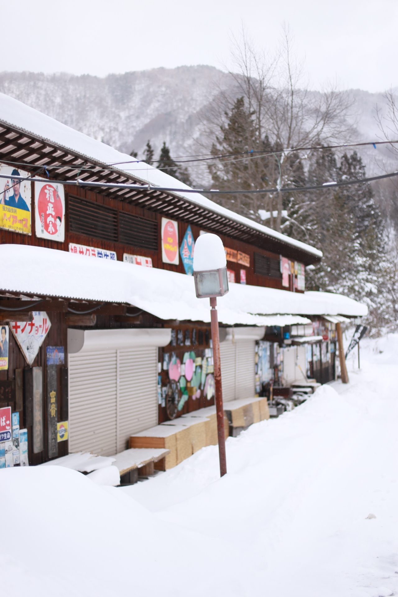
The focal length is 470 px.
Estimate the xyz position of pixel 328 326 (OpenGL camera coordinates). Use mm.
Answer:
(6663, -1435, -24406)

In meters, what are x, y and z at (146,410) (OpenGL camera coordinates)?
(-1.12, -2.39, -10.10)

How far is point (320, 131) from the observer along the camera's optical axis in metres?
27.7

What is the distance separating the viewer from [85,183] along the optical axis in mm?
5602

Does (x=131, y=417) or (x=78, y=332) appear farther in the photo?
(x=131, y=417)

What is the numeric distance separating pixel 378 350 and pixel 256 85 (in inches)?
861

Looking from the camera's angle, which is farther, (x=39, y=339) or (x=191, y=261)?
(x=191, y=261)

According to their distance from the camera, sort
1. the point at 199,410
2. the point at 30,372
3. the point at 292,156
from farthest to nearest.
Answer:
1. the point at 292,156
2. the point at 199,410
3. the point at 30,372

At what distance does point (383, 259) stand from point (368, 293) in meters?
6.39

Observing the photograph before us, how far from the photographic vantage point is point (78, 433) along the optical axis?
318 inches

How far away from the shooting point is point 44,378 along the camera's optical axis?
7.36 meters

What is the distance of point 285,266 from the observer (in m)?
20.1

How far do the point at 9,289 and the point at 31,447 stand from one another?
9.75 ft

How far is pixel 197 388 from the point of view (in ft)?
40.4

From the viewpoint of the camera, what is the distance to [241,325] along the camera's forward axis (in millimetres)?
13758

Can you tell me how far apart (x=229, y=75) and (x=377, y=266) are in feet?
82.2

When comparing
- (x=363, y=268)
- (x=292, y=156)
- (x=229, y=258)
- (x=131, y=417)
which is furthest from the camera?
(x=363, y=268)

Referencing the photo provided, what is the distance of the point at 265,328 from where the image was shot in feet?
53.4

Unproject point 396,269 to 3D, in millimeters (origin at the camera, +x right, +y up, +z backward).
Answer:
(18607, 2738, -44562)

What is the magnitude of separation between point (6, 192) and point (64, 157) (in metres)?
1.17

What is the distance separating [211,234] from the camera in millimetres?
7254

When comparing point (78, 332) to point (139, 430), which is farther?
point (139, 430)

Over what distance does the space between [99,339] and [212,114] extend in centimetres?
2833
